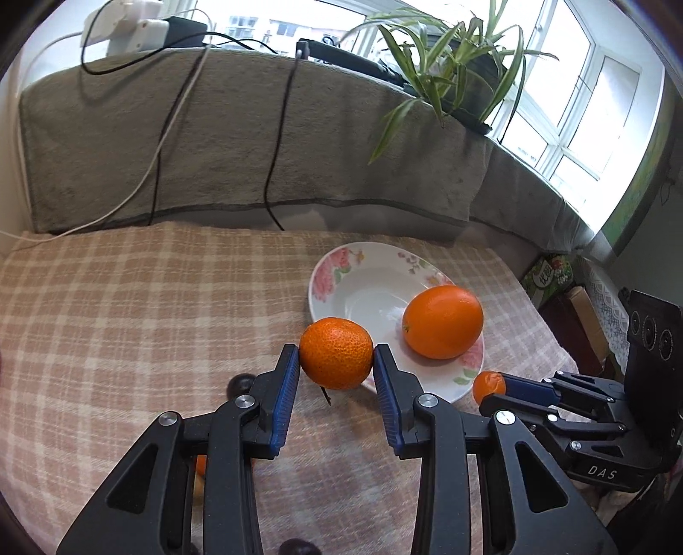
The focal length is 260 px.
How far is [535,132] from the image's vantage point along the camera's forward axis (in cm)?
116.5

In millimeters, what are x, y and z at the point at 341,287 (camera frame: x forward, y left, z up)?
(242, -5, -3)

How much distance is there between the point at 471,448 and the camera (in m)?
0.062

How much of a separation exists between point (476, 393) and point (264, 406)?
0.138 metres

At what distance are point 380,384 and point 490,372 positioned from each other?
105 millimetres

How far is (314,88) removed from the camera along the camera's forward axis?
0.208 meters

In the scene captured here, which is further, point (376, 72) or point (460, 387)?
point (376, 72)

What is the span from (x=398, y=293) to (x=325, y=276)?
9.1cm

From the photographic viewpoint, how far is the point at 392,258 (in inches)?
11.17

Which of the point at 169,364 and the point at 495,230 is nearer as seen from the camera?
the point at 169,364

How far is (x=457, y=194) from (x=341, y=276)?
0.733 ft

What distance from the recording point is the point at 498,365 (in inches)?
10.02

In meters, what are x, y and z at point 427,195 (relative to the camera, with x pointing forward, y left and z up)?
(0.335, -0.127, 0.123)

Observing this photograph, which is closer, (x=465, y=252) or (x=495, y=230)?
(x=465, y=252)

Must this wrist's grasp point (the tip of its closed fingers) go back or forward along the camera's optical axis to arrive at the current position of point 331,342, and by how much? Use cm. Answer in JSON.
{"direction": "back", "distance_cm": 1.9}

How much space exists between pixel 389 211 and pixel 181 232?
280mm

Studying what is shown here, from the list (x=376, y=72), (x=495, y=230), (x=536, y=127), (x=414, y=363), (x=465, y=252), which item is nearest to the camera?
(x=414, y=363)

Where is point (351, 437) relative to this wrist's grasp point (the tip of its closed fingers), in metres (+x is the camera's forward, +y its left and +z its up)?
(0.035, -0.011, -0.075)

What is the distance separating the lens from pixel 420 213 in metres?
0.349

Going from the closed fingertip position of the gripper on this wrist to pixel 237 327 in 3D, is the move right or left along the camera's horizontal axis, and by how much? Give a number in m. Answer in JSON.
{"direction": "left", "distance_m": 0.079}

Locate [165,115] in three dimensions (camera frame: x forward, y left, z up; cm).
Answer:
(17.4, 16.5, 16.3)

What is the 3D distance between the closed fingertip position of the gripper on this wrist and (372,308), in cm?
12.7

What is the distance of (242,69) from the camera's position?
0.171 meters

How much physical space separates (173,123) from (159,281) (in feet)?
0.510

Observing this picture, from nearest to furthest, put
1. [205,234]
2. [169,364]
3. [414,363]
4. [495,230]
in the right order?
[169,364] < [414,363] < [205,234] < [495,230]

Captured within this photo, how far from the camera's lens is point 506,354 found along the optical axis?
270 mm

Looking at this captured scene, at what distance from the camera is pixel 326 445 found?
6.16 inches
